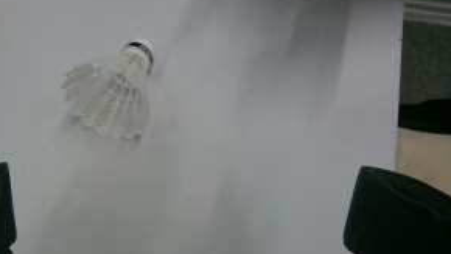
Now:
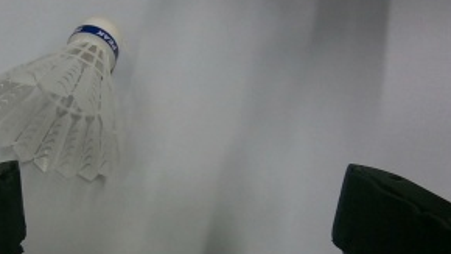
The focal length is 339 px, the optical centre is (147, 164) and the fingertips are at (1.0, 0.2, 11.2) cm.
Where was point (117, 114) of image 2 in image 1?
[150, 100]
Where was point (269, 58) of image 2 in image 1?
[258, 65]
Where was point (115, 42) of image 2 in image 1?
[151, 53]
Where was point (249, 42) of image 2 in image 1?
[245, 54]
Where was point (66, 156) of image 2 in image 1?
[114, 126]
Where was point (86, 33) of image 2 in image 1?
[132, 46]
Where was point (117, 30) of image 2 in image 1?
[152, 45]
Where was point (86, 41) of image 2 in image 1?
[131, 51]
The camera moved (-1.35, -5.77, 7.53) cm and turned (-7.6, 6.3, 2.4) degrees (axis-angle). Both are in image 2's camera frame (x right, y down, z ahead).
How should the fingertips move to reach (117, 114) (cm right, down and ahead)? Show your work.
Same point in image 1: (150, 100)
Lens distortion: small
Corrected for the turn = (150, 100) rotated by (7.6, -6.3, -2.4) degrees = (108, 52)
Shift in y = 52 - 114 = -62 px
Pixels from centre = 52 - 164 = -112 px
Depth = (focal length * move down - pixels from centre * move ahead) / shift = (339 * (-5.77) - (-112) * 7.53) / (-62) = (-1956.03 - (-843.36)) / (-62) = -1112.67 / (-62) = 17.9 cm
Right of the camera = (x - centre x) * depth / focal length = (117 - 147) * 17.9 / 339 = -1.6 cm
Down from the camera = (y - centre y) * depth / focal length = (114 - 164) * 17.9 / 339 = -2.6 cm
Offset = (right, down, depth) - fingertips = (-1.6, -2.6, 17.9) - (1.0, 0.2, 11.2) = (-2.6, -2.8, 6.7) cm
Would the fingertips close on that exact spot? no
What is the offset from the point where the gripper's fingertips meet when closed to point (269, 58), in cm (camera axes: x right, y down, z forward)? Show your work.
Same point in image 1: (258, 65)
Lens distortion: small
Corrected for the turn = (258, 65) rotated by (7.6, -6.3, -2.4) degrees = (217, 14)
Shift in x = 217 - 269 = -52 px
Pixels from centre = 217 - 147 = 70 px
Depth = (focal length * move right - pixels from centre * move ahead) / shift = (339 * (-1.35) - 70 * 7.53) / (-52) = (-457.65 - 527.1) / (-52) = -984.75 / (-52) = 18.9 cm
Right of the camera = (x - centre x) * depth / focal length = (269 - 147) * 18.9 / 339 = 6.8 cm
Down from the camera = (y - centre y) * depth / focal length = (58 - 164) * 18.9 / 339 = -5.9 cm
Offset = (right, down, depth) - fingertips = (6.8, -5.9, 18.9) - (1.0, 0.2, 11.2) = (5.8, -6.1, 7.7) cm
Would the fingertips close on that exact spot? no
